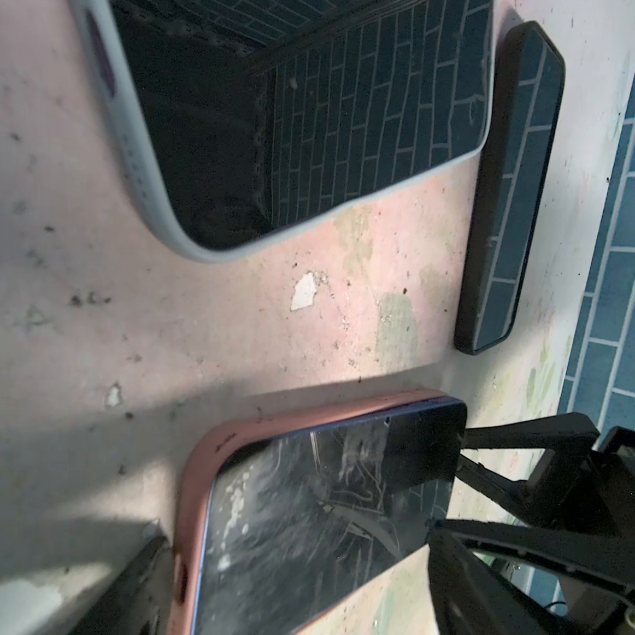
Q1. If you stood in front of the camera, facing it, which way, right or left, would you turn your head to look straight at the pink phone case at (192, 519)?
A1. right

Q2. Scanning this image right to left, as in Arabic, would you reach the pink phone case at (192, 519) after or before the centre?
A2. after

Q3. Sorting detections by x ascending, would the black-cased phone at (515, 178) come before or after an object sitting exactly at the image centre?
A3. after

